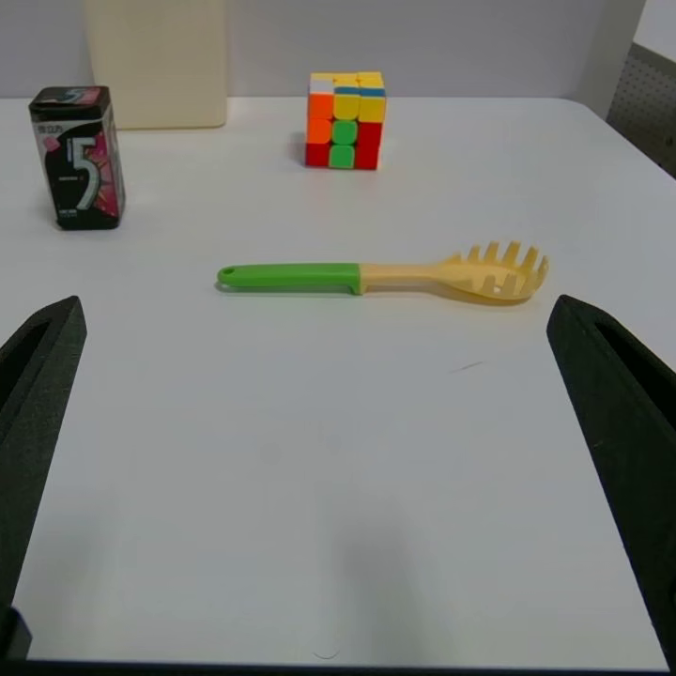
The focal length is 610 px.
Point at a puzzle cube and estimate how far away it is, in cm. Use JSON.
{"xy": [346, 95], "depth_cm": 43.0}
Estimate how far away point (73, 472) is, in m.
0.242
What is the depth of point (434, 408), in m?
0.267
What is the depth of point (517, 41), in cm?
56.8
